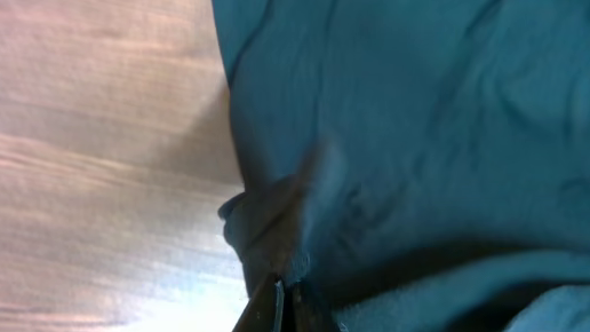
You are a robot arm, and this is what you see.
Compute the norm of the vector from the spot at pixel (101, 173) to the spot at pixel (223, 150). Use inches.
approximately 4.8 inches

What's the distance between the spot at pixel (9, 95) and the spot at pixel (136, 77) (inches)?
approximately 4.7 inches

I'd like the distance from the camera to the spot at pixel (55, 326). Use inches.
approximately 14.6 inches

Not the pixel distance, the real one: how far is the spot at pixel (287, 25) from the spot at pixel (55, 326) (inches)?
approximately 15.1 inches

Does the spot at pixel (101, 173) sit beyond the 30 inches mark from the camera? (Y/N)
N

